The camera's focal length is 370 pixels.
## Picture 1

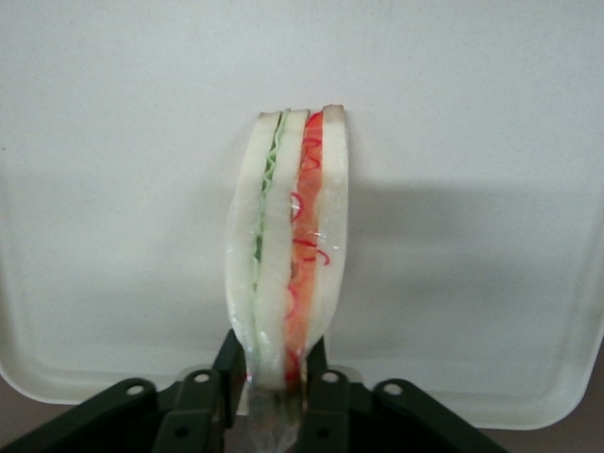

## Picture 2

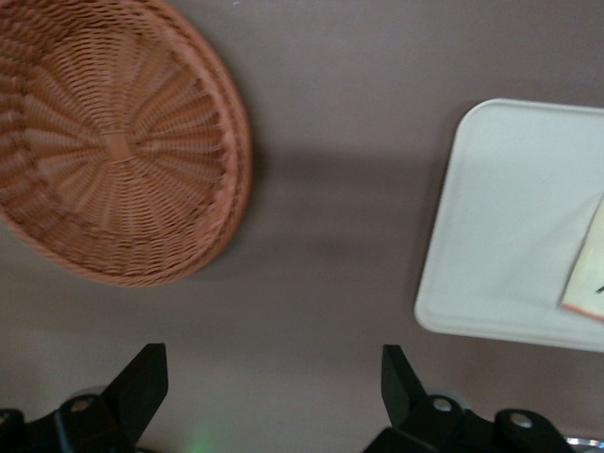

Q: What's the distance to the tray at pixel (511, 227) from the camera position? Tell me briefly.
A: 16 inches, roughly.
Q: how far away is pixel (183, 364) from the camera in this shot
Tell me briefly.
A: The camera is 20 inches from pixel (183, 364).
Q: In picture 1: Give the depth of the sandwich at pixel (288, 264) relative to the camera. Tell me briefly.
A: Maybe 5 inches.
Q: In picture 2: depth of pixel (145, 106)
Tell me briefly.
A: Somewhere near 14 inches.
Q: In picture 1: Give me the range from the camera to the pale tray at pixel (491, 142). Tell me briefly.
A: Around 8 inches.
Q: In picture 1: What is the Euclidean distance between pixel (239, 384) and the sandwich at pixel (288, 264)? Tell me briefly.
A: 2 inches or so.
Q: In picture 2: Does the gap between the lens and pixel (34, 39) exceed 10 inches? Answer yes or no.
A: Yes
